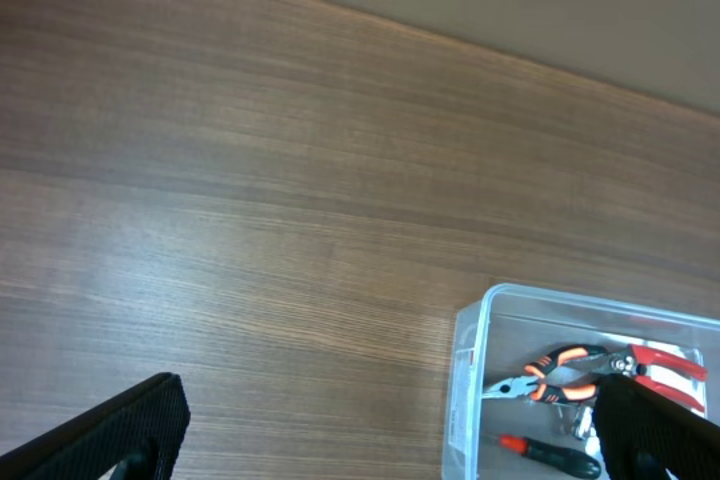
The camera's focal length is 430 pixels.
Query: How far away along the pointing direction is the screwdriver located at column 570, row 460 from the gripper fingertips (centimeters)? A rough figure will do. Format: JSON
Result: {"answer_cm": 20}
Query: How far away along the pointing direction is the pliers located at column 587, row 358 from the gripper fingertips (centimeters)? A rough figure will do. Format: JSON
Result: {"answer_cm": 26}
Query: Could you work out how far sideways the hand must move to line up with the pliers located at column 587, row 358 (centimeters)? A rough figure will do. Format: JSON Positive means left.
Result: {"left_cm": -19}
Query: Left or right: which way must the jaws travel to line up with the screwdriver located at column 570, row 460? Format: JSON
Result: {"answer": "right"}
